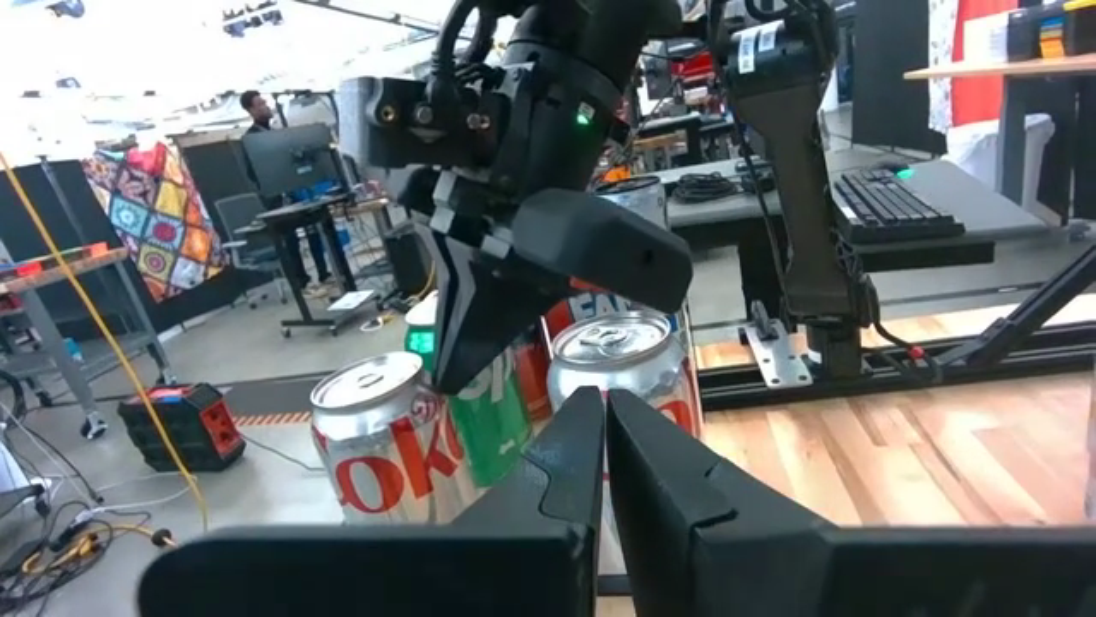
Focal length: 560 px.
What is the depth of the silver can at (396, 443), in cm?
24.6
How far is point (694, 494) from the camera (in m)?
0.064
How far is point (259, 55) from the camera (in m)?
4.869
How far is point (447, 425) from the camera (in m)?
0.264
